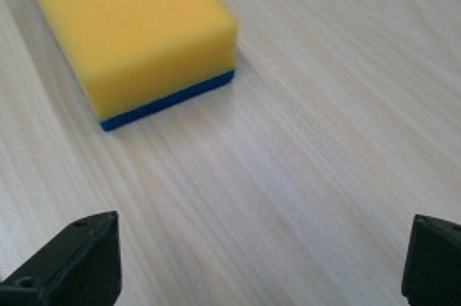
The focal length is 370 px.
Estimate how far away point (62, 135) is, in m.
0.166
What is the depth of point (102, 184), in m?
0.157
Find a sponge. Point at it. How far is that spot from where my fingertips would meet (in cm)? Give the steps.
Where the fingertips would meet: pixel (254, 225), depth ≈ 11.2 cm
Sponge: pixel (150, 48), depth ≈ 14.6 cm
Ahead = object depth − fingertip depth = 14.6 − 11.2 = 3.4 cm
Right of the fingertips ≈ -3.8 cm
Down from the fingertips ≈ -6.8 cm
Total distance = √(ahead² + right² + down²) = √(3.4² + (-3.8)² + (-6.8)²) = 8.5 cm
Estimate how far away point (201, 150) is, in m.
0.167
